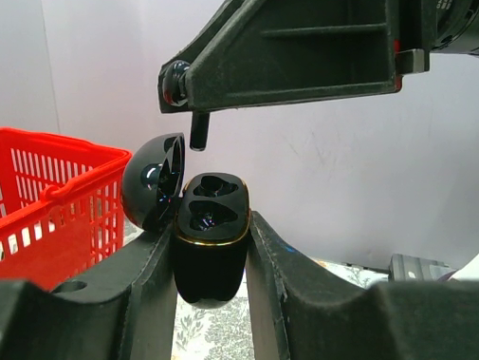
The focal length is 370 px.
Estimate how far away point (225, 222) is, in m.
0.117
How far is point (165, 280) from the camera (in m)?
0.096
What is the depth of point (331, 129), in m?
0.650
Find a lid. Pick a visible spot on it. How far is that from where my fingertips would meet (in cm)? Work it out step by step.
Where the fingertips would meet: at (212, 216), depth ≈ 14.9 cm
Lid: at (153, 177), depth ≈ 10.4 cm
Ahead = object depth - fingertip depth = 10.4 - 14.9 = -4.5 cm
Right of the fingertips ≈ -1.6 cm
Down from the fingertips ≈ -1.6 cm
Straight-line distance = sqrt(ahead^2 + right^2 + down^2) = sqrt((-4.5)^2 + (-1.6)^2 + (-1.6)^2) = 5.0 cm
